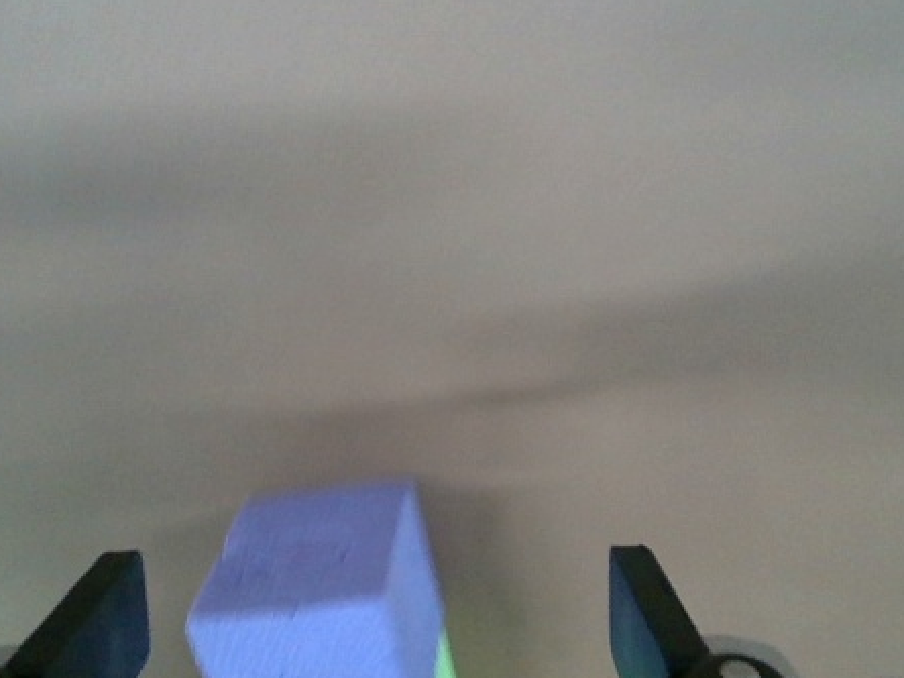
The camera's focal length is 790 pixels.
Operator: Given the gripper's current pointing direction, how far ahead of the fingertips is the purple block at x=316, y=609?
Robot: 0.022 meters.
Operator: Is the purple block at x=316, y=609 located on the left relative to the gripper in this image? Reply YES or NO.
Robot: YES.
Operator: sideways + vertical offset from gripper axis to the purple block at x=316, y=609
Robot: Left: 0.017 meters and down: 0.024 meters.
